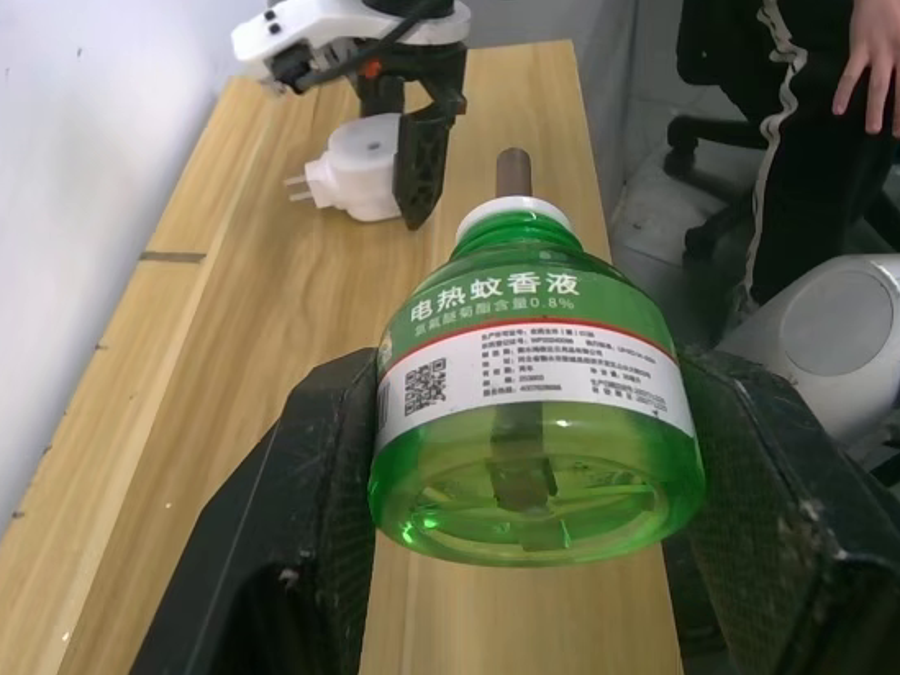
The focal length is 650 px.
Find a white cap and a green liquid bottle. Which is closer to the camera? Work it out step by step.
White cap: pixel (497, 205), depth ≈ 9.6 cm
Green liquid bottle: pixel (538, 438), depth ≈ 6.7 cm
Comparison: 6.7 < 9.6
Closer: green liquid bottle
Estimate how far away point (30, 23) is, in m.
0.341
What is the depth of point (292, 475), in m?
0.064
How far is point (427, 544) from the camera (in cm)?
8.7
